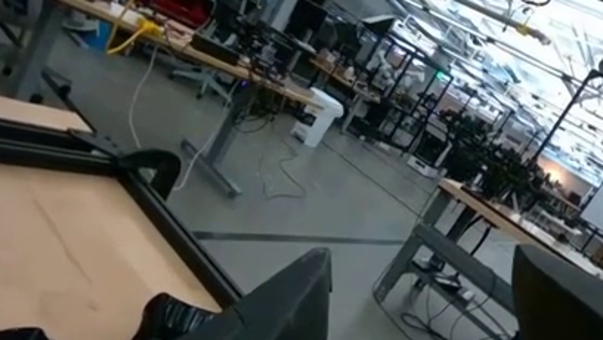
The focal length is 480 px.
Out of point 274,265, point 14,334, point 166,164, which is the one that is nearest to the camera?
point 14,334

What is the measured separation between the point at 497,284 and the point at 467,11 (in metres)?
3.501

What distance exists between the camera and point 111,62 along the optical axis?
412.0 cm

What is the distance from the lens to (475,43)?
4.859m

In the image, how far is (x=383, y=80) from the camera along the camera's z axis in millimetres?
5293

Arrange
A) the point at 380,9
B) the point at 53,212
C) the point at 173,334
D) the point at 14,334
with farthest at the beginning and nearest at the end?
the point at 380,9 → the point at 53,212 → the point at 173,334 → the point at 14,334

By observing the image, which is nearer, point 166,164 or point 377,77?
point 166,164

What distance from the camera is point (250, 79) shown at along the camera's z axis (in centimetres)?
265.6

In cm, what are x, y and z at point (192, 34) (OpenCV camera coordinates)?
(-52.8, -67.3, 249.2)

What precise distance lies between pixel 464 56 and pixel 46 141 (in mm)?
4907

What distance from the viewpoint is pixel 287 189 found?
361.8 centimetres

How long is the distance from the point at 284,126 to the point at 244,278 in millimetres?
3102

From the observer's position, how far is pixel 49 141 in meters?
0.619

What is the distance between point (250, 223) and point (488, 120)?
123.01 inches

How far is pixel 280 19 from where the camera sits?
5.161 metres

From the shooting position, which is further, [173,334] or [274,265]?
[274,265]

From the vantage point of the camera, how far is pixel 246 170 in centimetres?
354.2

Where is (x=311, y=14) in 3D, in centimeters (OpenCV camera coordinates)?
(12.1, -166.2, 516.5)

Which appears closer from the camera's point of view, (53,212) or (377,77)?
(53,212)

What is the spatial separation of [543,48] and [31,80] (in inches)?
167.89

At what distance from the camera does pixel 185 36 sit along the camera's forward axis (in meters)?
2.440

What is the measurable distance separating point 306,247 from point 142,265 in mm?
2427

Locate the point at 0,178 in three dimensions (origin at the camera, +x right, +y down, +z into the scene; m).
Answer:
(-0.301, 0.009, 0.529)
